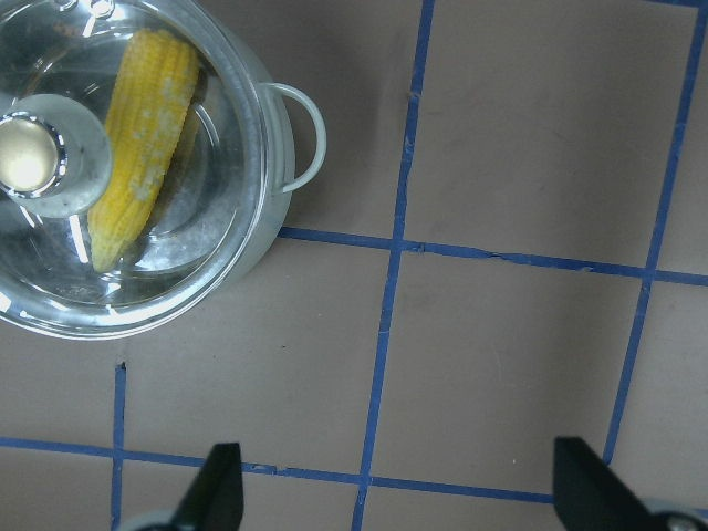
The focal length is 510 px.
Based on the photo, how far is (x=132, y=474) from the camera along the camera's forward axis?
0.514m

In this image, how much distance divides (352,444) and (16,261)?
33.1 centimetres

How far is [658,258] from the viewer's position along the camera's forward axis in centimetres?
47.8

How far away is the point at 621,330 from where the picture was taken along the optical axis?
0.489 meters

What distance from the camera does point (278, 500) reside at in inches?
20.45

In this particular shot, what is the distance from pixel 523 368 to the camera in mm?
496

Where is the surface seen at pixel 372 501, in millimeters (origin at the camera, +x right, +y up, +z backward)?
(16, -239, -520)

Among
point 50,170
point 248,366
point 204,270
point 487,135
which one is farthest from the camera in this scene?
point 248,366

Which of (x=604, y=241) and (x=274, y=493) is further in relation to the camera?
(x=274, y=493)

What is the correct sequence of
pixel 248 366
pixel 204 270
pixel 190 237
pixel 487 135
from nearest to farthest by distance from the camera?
pixel 204 270 → pixel 190 237 → pixel 487 135 → pixel 248 366

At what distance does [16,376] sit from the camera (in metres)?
0.497

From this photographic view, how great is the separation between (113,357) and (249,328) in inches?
5.33

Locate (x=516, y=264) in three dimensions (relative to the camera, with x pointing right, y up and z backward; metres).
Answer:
(0.148, 0.001, -0.479)

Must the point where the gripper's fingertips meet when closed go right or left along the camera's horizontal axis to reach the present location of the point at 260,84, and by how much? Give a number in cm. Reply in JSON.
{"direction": "left", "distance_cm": 7.4}

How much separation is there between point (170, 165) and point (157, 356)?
7.54 inches

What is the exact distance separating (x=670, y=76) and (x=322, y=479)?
496mm

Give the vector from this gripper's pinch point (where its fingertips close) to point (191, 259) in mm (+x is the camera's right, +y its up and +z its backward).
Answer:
(-144, 63, -254)

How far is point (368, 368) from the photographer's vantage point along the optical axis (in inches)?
19.51

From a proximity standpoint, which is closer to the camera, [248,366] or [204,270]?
[204,270]

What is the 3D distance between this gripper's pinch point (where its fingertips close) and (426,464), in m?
0.384

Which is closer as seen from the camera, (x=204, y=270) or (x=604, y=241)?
(x=204, y=270)

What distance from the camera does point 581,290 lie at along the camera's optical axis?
0.483 metres

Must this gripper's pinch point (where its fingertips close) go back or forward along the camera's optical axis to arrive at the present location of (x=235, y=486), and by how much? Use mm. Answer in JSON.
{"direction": "back", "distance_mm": 22}

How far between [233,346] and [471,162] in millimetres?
280

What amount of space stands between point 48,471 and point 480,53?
0.576m

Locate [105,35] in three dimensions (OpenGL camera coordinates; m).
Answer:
(-0.182, 0.167, -0.372)

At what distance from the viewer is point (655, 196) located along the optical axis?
0.468 m
